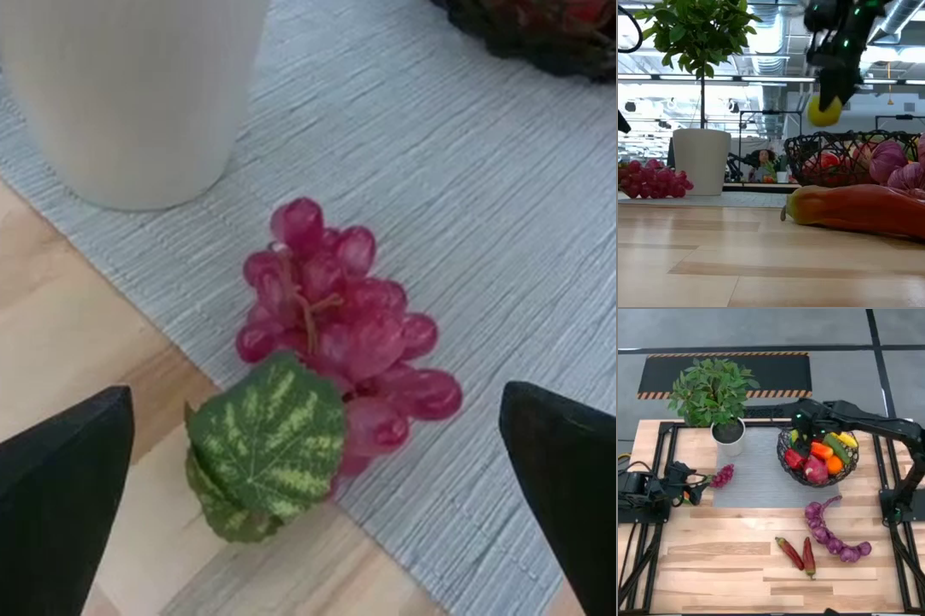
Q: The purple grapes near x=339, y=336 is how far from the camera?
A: 7.1 inches
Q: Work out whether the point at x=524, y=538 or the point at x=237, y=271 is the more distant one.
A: the point at x=237, y=271
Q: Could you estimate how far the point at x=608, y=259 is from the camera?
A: 11.5 inches
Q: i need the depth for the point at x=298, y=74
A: 13.3 inches
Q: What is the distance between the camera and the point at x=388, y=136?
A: 12.6 inches
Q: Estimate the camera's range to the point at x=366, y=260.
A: 8.4 inches
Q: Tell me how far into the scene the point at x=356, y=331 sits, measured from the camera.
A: 6.9 inches
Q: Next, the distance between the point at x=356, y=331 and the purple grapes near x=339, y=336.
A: 0.3 inches
